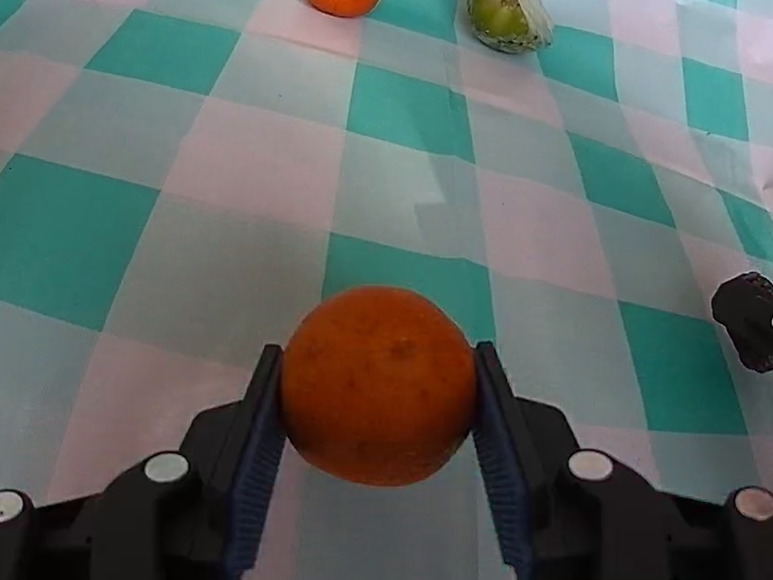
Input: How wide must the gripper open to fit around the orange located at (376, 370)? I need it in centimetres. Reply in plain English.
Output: The orange located at (376, 370) has a width of 3.7 cm.
